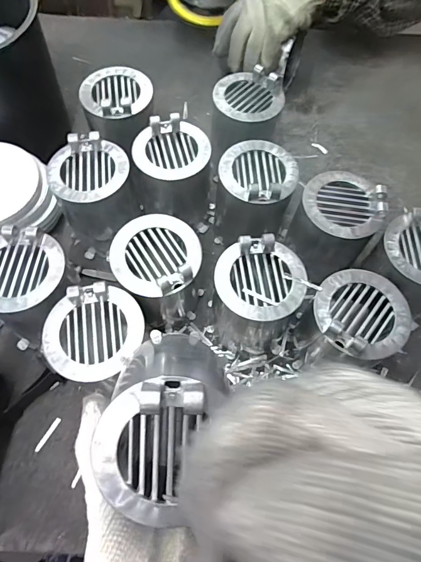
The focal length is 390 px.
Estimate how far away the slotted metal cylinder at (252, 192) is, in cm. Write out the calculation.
Opposite edges: (256, 140), (256, 237)
Physical size ≈ 11.8 cm
Apparent size = 237 − 140 = 97 px
Depth = focal length × physical size / apparent size = 390 × 11.8 / 97 = 47.4 cm
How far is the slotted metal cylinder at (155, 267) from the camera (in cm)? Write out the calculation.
Opposite edges: (156, 213), (156, 327)
Physical size ≈ 12.2 cm
Apparent size = 327 − 213 = 114 px
Depth = focal length × physical size / apparent size = 390 × 12.2 / 114 = 41.7 cm
